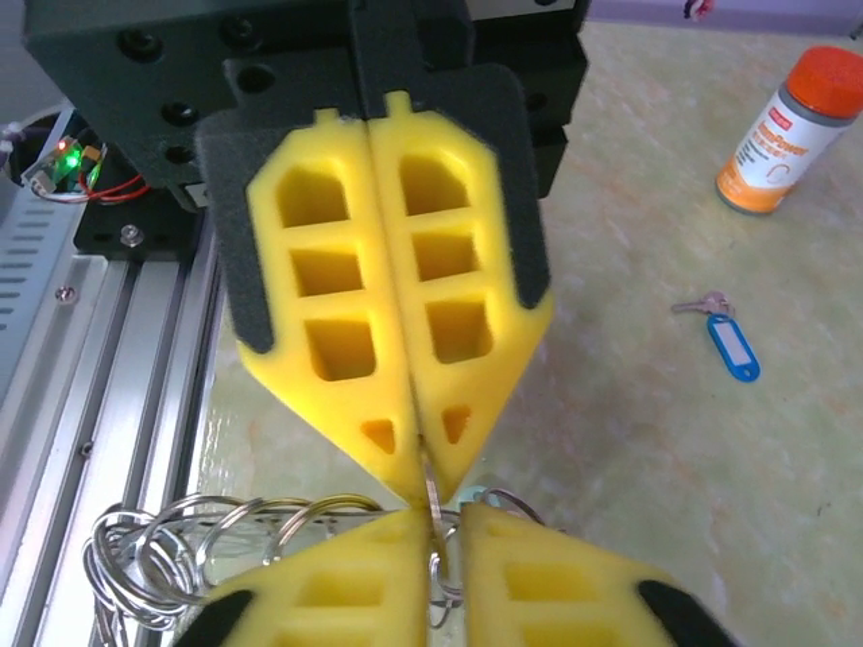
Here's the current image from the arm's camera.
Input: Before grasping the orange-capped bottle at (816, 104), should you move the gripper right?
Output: yes
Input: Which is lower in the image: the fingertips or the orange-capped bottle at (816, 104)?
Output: The fingertips are lower in the image.
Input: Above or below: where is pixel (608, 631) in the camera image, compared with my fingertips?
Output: Pixel (608, 631) appears below the fingertips in the camera image.
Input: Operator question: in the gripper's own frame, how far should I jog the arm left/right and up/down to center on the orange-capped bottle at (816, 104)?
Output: Shift 242 millimetres right and 61 millimetres up.
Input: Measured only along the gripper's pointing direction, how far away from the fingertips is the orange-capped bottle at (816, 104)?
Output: Still 292 millimetres.
